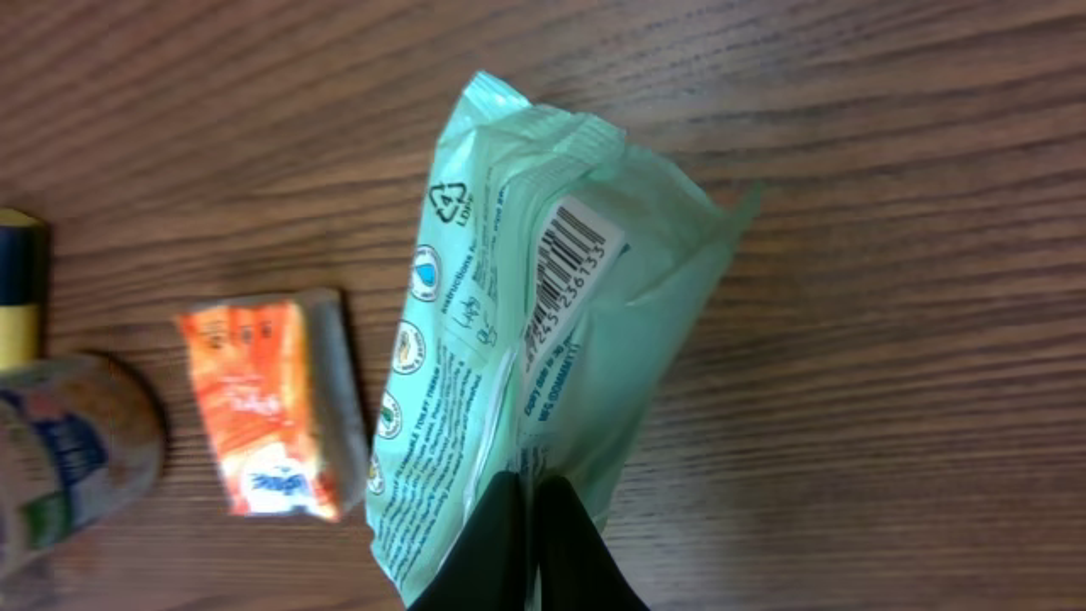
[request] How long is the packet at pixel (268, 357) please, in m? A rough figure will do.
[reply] 0.07 m
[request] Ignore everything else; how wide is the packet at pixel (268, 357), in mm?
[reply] 52 mm
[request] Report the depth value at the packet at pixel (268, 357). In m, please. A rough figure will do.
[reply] 0.17 m
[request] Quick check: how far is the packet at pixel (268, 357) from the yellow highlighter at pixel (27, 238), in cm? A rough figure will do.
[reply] 13 cm
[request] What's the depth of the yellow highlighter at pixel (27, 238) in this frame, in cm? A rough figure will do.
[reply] 21 cm
